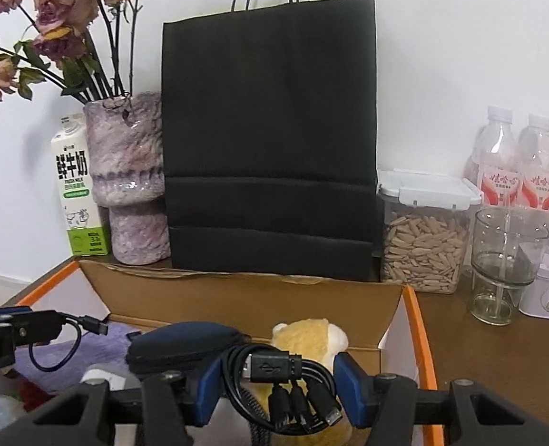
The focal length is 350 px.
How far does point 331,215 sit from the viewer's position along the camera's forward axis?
0.384 m

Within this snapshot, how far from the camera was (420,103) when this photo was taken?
0.422 meters

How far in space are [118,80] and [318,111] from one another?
0.252 m

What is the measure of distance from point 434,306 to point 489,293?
0.216ft

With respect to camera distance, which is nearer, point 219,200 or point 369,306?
point 369,306

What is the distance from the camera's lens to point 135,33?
484 millimetres

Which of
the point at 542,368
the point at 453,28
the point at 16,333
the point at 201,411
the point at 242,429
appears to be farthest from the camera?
the point at 453,28

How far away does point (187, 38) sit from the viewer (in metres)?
0.373

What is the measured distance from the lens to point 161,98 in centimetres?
40.1

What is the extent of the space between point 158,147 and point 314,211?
22.6 cm

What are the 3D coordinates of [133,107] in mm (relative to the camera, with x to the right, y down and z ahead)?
(-178, -153, 413)

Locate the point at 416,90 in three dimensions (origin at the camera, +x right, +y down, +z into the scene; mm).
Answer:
(184, -180, 418)

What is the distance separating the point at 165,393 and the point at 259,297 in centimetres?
22.5

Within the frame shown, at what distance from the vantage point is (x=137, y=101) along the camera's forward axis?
0.413 m

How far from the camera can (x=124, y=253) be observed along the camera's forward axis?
0.486 m

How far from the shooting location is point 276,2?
1.402 feet

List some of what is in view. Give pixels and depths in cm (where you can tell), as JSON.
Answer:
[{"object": "yellow plush toy", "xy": [309, 334], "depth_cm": 22.9}, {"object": "seed jar", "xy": [424, 237], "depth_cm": 36.6}, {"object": "dark blue pouch", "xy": [180, 344], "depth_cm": 18.0}, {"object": "coiled black multi-plug cable", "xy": [279, 374]}, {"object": "glass", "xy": [500, 265]}]

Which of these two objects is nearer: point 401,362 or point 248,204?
point 401,362
